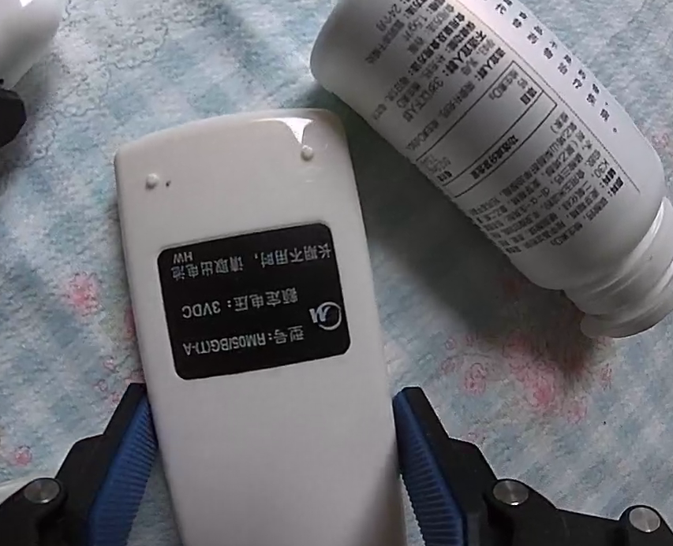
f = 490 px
I want to know how far pixel x=33, y=218 is from pixel x=486, y=166. I need it in inches.
4.6
How far is it from pixel x=575, y=205 over to pixel x=344, y=476? I need it in inches.
3.1
Pixel x=575, y=205 — depth? I need it in inches.
3.6
How far back from the lens is pixel x=344, y=476? I need it in inches.
4.1
the camera and pixel x=166, y=216 more than 9 in apart?
Nope.
